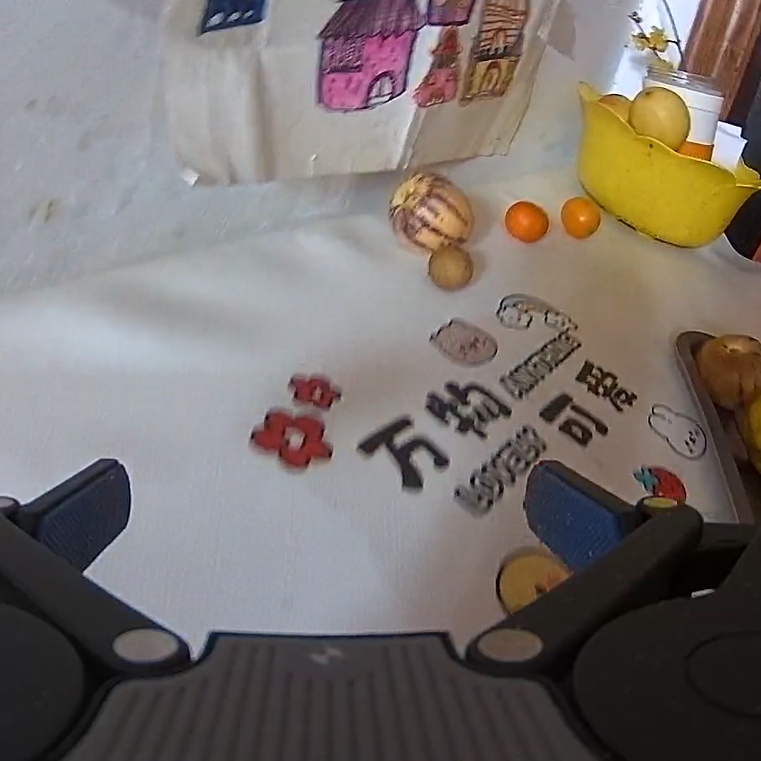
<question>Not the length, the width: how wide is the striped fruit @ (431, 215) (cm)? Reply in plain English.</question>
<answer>The breadth of the striped fruit @ (431, 215) is about 5 centimetres.</answer>
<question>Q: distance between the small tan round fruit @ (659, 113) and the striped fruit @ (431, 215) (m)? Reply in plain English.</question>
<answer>A string stretched from the small tan round fruit @ (659, 113) to the striped fruit @ (431, 215) would measure 0.25 metres.</answer>
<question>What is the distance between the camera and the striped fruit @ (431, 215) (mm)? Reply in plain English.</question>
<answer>The camera is separated from the striped fruit @ (431, 215) by 368 millimetres.</answer>
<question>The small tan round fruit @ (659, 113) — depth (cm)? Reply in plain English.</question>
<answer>The small tan round fruit @ (659, 113) is at a depth of 45 centimetres.</answer>
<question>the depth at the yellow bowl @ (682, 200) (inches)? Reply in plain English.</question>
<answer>The depth of the yellow bowl @ (682, 200) is 19 inches.</answer>
